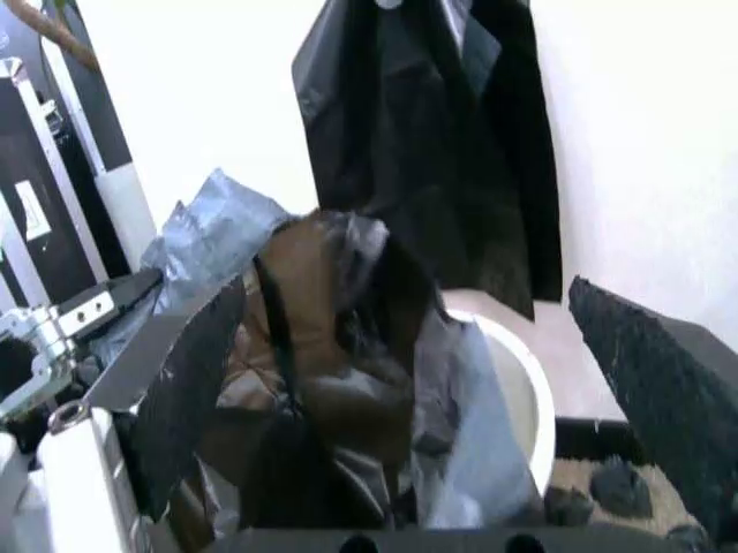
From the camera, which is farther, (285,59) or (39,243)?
(39,243)

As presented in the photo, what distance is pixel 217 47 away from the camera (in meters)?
0.616

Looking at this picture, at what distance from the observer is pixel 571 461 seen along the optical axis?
54.8 cm

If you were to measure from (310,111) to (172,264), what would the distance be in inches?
10.14

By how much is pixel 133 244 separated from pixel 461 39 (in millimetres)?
1121

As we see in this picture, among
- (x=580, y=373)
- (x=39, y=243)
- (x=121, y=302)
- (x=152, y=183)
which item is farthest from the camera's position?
(x=39, y=243)

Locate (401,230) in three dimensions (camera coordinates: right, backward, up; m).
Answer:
(0.051, -0.518, 0.050)

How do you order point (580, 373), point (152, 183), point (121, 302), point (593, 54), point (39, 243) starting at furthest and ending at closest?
point (39, 243) > point (152, 183) > point (580, 373) > point (593, 54) > point (121, 302)

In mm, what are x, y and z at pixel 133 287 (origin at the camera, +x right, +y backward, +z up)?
(-155, -250, -4)

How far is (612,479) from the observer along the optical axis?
501 mm

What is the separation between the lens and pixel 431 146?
0.473 meters

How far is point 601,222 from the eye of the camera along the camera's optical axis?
440 millimetres

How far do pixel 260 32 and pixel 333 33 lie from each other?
0.604ft

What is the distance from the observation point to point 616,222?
0.432 metres

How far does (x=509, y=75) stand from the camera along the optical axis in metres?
0.383

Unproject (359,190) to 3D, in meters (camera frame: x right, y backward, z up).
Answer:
(-0.008, -0.502, 0.089)

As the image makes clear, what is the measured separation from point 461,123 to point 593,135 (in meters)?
0.145

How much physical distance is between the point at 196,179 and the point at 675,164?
2.400 ft

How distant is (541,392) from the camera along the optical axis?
270mm

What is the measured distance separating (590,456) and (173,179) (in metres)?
0.810

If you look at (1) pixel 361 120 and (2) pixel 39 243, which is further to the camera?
(2) pixel 39 243

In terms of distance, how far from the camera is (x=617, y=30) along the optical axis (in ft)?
1.246

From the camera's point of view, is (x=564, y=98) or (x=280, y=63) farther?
(x=280, y=63)
